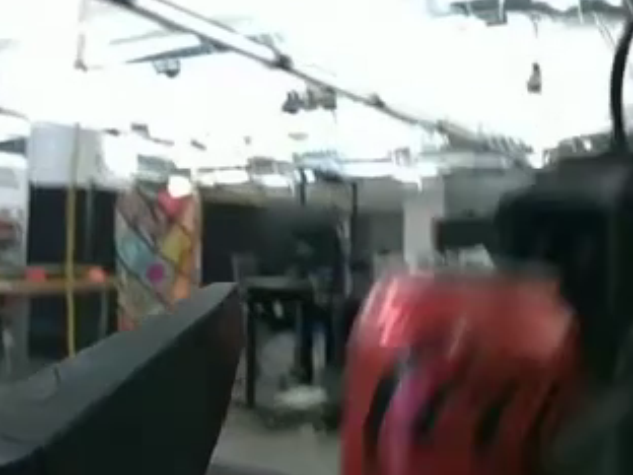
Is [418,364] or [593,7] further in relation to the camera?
[593,7]

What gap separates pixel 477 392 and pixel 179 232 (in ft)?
18.898

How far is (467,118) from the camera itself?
5190 millimetres

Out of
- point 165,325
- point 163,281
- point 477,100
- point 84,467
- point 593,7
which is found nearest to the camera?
point 84,467

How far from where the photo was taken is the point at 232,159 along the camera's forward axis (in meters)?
5.649

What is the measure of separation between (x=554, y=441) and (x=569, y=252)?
0.096m

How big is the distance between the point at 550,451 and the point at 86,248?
18.054 ft

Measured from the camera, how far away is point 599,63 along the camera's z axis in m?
4.856

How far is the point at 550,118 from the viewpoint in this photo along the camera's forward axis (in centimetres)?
503.4

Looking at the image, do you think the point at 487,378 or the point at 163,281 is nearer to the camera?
the point at 487,378

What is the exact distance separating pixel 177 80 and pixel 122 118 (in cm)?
54.0

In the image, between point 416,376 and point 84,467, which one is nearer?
point 84,467

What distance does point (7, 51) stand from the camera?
5.089 meters

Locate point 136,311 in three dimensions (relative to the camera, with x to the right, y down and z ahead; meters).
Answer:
(-1.452, 0.602, 5.730)

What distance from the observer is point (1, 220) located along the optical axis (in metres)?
5.252

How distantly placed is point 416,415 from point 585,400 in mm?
47

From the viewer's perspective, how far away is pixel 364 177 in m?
5.415

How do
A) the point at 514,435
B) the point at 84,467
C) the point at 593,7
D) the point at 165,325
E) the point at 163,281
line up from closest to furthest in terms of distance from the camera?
the point at 84,467, the point at 165,325, the point at 514,435, the point at 593,7, the point at 163,281

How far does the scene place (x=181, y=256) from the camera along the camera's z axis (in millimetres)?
5826

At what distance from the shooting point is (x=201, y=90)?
18.293 ft

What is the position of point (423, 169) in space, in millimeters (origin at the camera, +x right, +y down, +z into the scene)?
(881, -557, 5290)

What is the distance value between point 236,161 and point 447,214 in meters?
1.824

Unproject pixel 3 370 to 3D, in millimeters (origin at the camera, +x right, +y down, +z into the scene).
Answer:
(-1801, 766, 4154)
